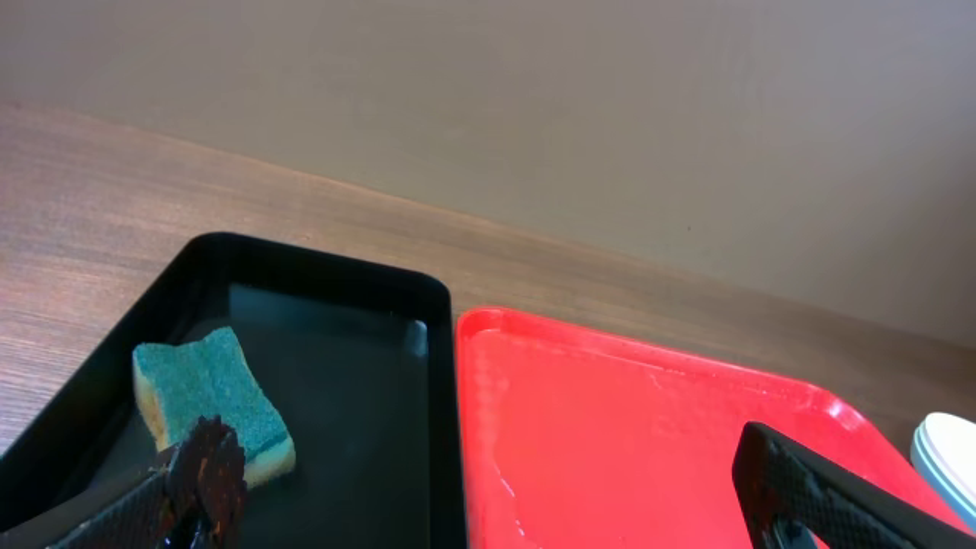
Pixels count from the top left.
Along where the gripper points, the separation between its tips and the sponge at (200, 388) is 13.1 cm.
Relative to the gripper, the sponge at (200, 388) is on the left.
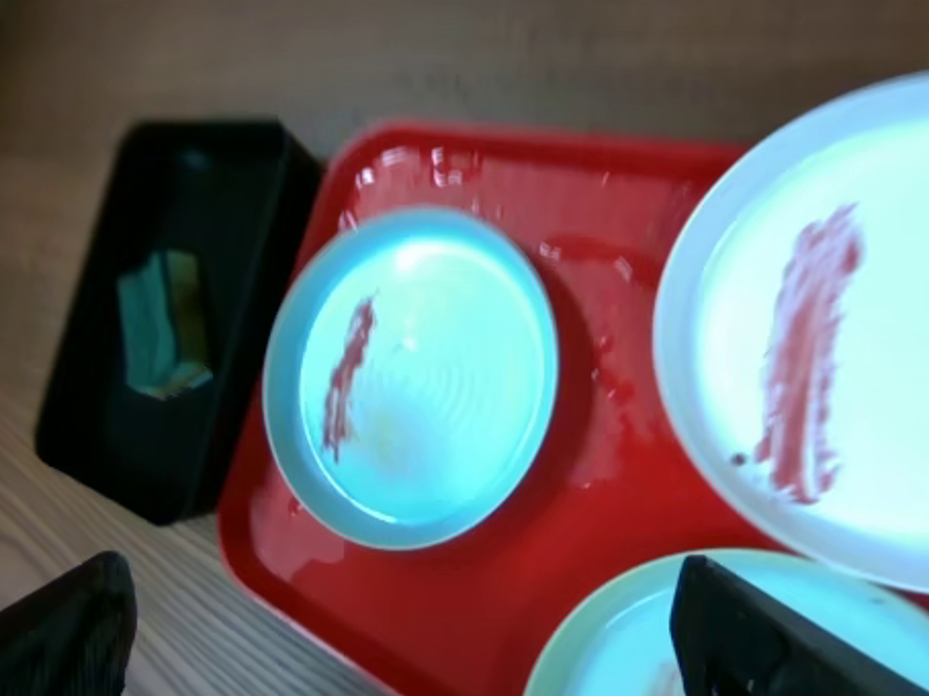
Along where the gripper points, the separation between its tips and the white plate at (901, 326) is 16.3 cm.
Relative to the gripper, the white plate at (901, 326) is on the right.
